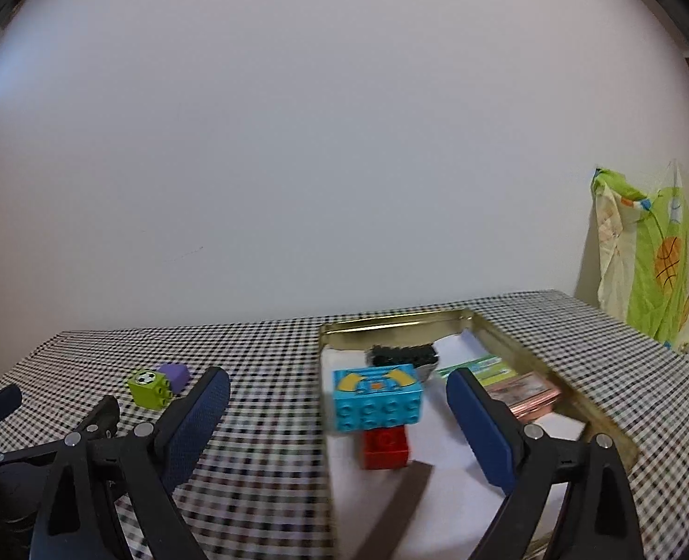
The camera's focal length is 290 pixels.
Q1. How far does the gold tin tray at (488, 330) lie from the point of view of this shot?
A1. About 30.1 centimeters.

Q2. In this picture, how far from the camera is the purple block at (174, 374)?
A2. Roughly 27.8 centimeters.

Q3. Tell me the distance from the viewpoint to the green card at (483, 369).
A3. It's 24.3 centimeters away.

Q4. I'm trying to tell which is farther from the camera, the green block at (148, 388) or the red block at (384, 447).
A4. It's the green block.

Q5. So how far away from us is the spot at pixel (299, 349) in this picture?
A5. Around 37.7 centimeters.

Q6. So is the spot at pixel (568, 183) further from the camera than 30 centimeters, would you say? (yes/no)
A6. Yes

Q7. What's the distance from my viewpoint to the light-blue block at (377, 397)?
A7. Close to 18.7 centimeters.

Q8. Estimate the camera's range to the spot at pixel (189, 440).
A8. Close to 6.9 centimeters.

